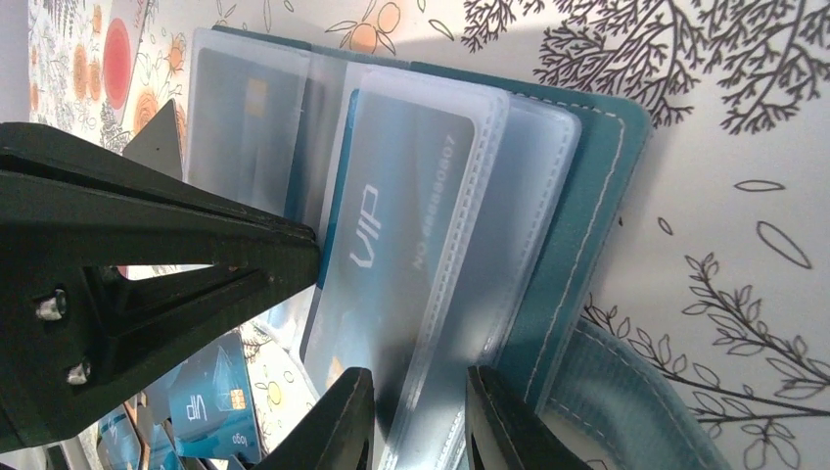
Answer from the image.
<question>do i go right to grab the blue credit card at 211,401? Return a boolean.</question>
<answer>false</answer>
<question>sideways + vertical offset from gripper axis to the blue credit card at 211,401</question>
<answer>left 0.099m, down 0.080m</answer>
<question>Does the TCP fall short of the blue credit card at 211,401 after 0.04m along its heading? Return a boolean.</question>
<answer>true</answer>
